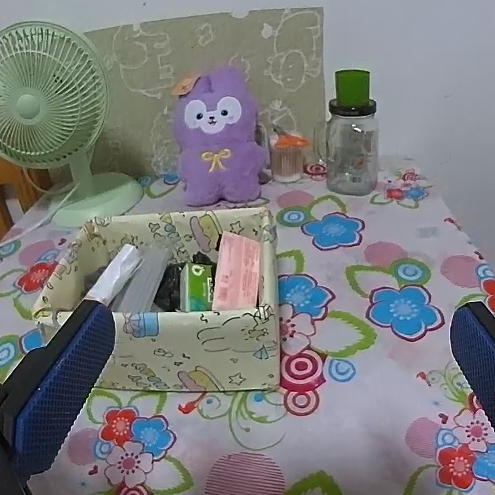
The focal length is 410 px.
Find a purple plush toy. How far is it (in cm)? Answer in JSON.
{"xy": [219, 163], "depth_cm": 61.5}
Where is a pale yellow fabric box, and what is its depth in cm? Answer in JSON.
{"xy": [160, 349], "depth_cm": 28.7}
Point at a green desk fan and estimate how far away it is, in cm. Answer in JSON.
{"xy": [38, 79], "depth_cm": 46.1}
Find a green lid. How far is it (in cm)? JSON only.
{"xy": [353, 81], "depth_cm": 57.2}
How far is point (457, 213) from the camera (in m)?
0.82
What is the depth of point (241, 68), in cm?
69.0
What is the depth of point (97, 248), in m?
0.41
